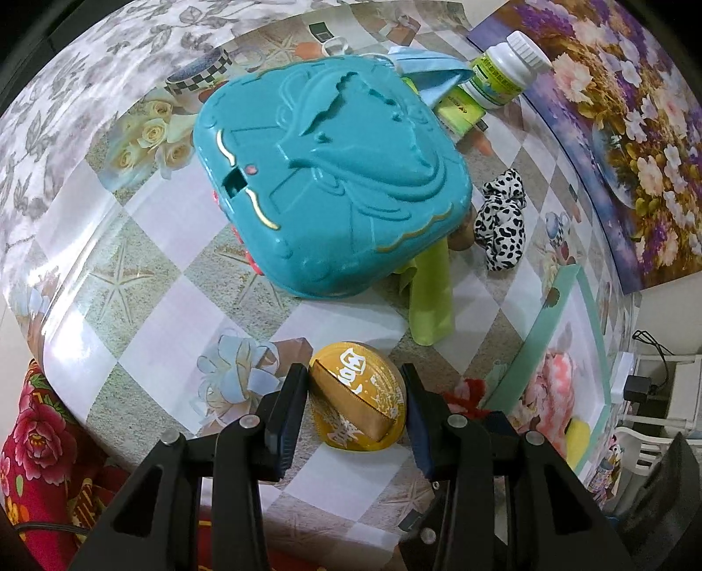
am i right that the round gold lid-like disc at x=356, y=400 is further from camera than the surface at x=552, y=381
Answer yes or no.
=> No
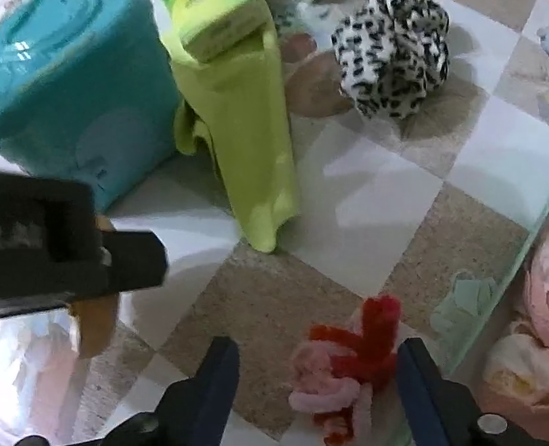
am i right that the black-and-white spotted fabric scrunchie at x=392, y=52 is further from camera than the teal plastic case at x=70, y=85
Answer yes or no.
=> Yes
